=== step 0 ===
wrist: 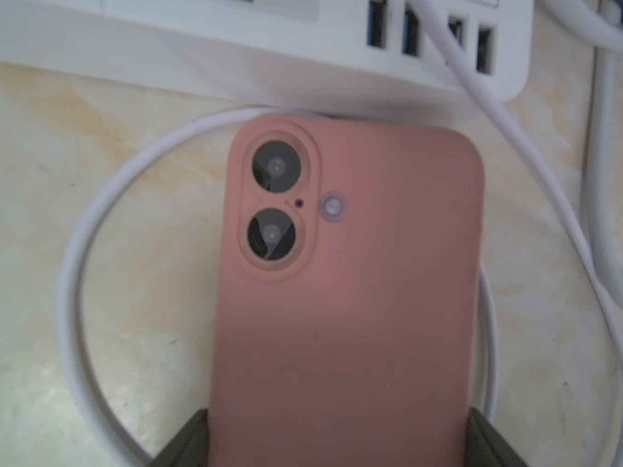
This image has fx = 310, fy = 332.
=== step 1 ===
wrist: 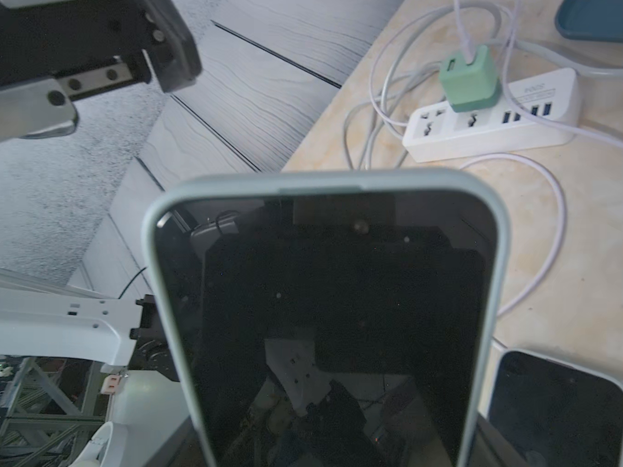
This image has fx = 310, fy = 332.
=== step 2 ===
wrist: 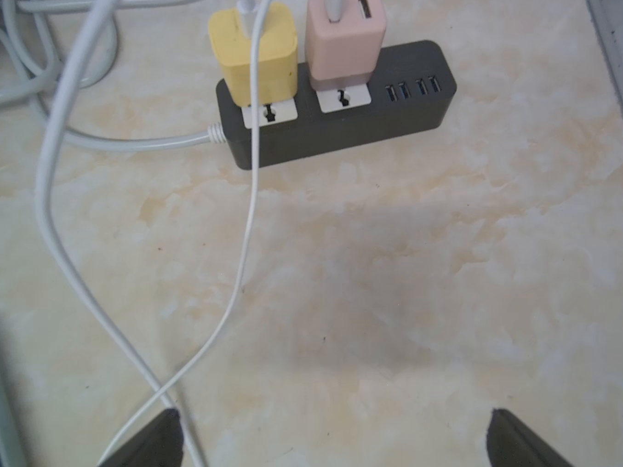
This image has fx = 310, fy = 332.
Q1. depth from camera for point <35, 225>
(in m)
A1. 0.213 m

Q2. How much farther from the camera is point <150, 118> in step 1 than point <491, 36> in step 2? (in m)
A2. 0.447 m

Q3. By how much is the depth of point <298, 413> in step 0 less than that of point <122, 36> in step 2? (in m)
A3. 0.167 m

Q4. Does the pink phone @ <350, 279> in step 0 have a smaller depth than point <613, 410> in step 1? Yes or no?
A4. yes

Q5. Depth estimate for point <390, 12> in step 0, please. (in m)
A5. 0.075 m

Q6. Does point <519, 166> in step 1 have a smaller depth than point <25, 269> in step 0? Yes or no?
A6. no

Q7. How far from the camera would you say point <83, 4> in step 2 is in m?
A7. 0.250 m

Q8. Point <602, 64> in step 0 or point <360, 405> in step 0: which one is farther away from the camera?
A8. point <602, 64> in step 0

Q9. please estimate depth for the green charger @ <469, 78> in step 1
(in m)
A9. 0.261 m

